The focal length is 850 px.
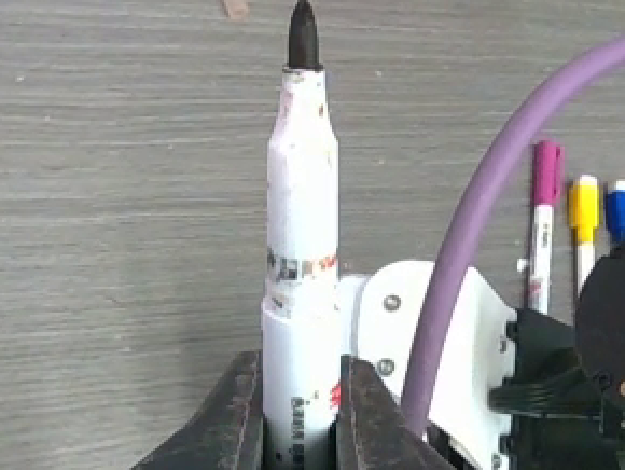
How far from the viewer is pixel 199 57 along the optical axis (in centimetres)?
42.8

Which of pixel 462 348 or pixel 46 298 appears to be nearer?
pixel 462 348

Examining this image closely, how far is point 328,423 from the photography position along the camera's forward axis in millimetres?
109

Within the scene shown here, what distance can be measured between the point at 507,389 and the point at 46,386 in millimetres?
192

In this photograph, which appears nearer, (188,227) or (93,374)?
(93,374)

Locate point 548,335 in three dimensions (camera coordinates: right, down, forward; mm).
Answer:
(83, 35, 295)

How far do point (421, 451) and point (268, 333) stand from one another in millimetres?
23

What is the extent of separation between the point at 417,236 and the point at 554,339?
156 mm

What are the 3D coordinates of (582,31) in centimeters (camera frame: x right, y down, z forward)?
(17.0, -12.8, 53.8)

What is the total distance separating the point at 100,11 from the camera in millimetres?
415

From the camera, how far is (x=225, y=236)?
0.404 meters

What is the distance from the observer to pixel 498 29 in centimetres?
51.1

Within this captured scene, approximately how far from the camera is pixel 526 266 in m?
0.465

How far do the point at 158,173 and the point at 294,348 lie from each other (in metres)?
0.309

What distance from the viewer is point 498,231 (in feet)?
1.524

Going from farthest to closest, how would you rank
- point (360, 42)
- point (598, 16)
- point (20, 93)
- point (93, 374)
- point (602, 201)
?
point (598, 16) → point (602, 201) → point (360, 42) → point (20, 93) → point (93, 374)

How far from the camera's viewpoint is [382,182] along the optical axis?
1.463 ft

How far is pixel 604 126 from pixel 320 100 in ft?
1.517

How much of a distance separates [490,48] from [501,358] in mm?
266

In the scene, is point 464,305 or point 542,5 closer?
point 464,305

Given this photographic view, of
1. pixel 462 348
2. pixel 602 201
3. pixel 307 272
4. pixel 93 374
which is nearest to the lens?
pixel 307 272

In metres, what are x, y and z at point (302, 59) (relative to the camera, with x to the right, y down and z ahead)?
(-0.001, -0.019, 0.095)

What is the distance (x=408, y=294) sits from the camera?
261 mm
